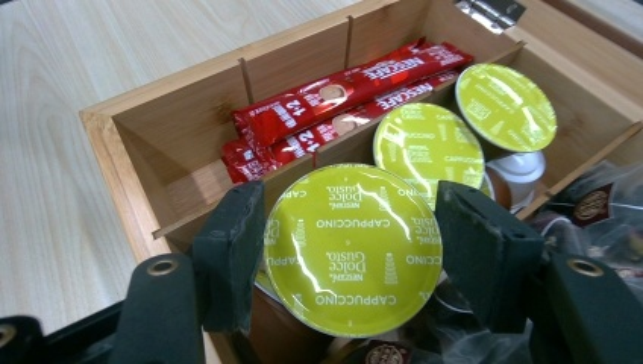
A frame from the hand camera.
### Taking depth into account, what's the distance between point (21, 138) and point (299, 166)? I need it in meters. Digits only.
0.227

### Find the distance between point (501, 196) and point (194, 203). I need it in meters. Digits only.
0.172

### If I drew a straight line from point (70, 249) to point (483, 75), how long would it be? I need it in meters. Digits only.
0.251

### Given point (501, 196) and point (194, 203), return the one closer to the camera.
point (501, 196)

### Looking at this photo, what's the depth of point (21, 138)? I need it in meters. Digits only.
0.235

